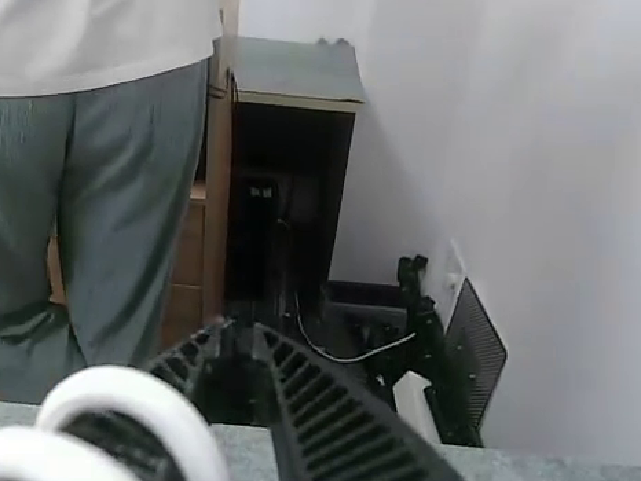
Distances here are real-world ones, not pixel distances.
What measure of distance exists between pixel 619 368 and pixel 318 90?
2.434ft

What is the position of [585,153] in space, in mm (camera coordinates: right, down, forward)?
(373, -124, 909)

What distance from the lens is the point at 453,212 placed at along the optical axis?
1.438 metres

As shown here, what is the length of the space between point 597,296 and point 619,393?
130 mm

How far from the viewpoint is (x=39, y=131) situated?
643mm

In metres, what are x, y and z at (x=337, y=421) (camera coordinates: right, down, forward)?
(0.003, 0.029, 0.102)

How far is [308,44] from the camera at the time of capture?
4.910 ft

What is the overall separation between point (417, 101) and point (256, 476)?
1153 millimetres

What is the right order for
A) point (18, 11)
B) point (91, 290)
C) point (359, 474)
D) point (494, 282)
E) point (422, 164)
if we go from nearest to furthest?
point (359, 474), point (18, 11), point (91, 290), point (494, 282), point (422, 164)

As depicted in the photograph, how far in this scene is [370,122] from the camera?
1.524 meters

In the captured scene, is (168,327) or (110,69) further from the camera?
(168,327)

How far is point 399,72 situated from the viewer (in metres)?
1.457

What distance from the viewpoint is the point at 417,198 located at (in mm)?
1579

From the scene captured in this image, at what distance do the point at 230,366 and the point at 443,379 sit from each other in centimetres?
129.6

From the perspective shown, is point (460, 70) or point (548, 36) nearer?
point (548, 36)

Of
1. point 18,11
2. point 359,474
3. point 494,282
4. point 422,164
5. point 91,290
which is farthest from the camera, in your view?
point 422,164

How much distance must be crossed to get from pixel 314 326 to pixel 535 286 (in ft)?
2.315

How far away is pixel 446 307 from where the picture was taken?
145.6 centimetres

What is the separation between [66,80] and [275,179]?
0.881 m

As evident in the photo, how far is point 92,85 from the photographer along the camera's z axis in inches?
25.19

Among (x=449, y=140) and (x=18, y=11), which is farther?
(x=449, y=140)

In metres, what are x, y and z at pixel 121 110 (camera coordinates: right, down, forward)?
(-0.219, -0.143, 0.672)

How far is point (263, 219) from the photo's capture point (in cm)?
154.8
